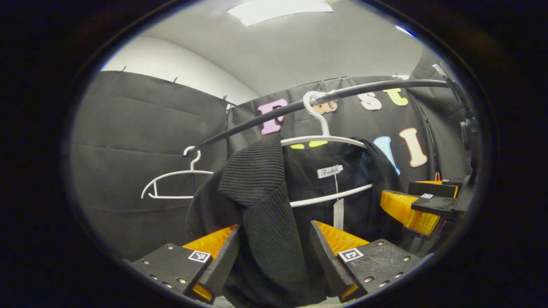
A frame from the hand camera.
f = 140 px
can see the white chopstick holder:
false
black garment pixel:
[257, 179]
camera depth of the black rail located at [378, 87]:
17 centimeters
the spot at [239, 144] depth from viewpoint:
123 centimeters
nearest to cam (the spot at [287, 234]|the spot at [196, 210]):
the spot at [287, 234]
